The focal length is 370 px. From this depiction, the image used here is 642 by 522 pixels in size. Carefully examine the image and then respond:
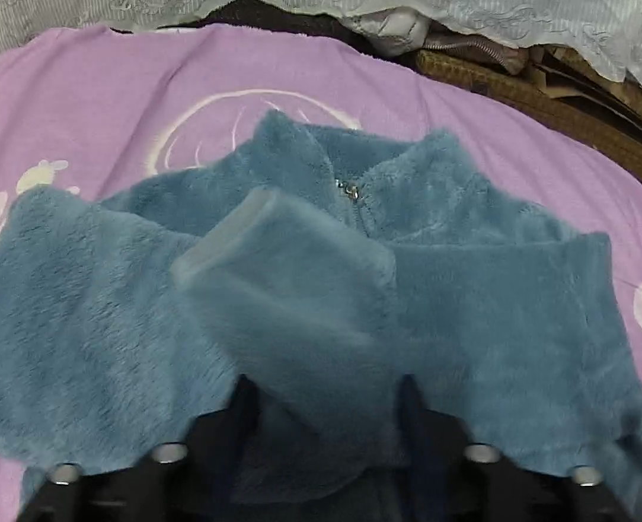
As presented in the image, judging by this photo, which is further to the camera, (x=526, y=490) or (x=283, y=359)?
(x=283, y=359)

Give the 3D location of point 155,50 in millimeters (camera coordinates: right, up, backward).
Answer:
(-180, 234, -321)

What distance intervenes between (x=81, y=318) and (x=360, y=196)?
16.8cm

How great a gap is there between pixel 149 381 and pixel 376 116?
251 millimetres

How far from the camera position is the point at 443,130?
0.799 ft

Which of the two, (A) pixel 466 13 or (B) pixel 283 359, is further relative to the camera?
(A) pixel 466 13

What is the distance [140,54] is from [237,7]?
189 millimetres

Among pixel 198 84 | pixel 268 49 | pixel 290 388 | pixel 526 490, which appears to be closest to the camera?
pixel 526 490

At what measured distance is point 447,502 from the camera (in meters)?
0.060

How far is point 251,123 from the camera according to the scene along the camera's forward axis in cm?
27.1

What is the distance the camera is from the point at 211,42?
339 millimetres

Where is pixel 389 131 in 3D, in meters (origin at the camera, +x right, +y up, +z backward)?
(0.053, 0.102, -0.269)

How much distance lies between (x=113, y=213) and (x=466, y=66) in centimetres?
47.9

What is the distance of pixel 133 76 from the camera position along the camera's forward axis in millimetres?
286

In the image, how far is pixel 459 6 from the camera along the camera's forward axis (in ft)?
1.206

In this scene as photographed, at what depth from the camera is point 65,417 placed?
0.111 meters

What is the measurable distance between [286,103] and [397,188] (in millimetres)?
134

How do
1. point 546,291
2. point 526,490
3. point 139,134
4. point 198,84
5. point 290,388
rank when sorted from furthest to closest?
1. point 198,84
2. point 139,134
3. point 546,291
4. point 290,388
5. point 526,490

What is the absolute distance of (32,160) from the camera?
214 millimetres

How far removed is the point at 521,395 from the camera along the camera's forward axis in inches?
5.85

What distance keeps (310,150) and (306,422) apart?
15.9 centimetres

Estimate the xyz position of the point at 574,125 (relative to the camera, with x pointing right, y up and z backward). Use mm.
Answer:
(394, 224, -442)

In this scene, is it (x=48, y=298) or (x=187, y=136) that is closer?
(x=48, y=298)
